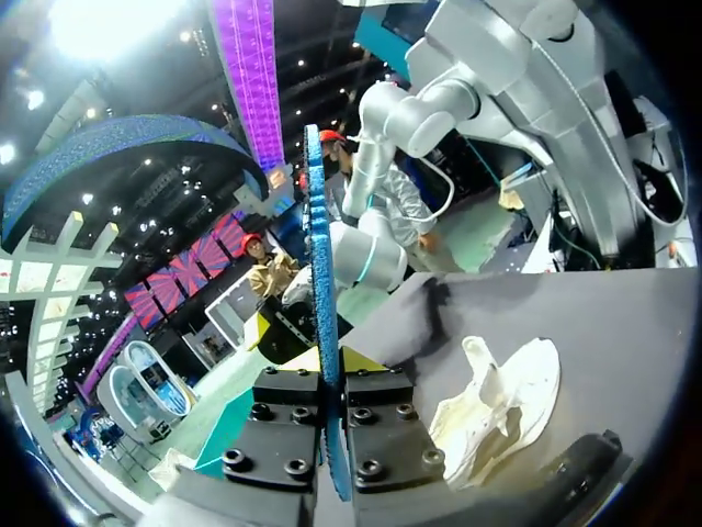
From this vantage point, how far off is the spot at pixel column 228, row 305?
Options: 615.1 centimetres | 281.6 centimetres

615.1 centimetres

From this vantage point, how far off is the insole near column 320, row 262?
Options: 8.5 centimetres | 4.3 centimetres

8.5 centimetres

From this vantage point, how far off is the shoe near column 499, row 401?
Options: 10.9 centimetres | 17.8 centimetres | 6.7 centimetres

17.8 centimetres

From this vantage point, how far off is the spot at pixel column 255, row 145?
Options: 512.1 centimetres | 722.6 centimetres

512.1 centimetres

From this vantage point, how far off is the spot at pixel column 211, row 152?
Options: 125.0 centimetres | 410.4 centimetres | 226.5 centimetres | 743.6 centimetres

410.4 centimetres

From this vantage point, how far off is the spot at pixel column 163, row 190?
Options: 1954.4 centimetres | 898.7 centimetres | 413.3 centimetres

413.3 centimetres

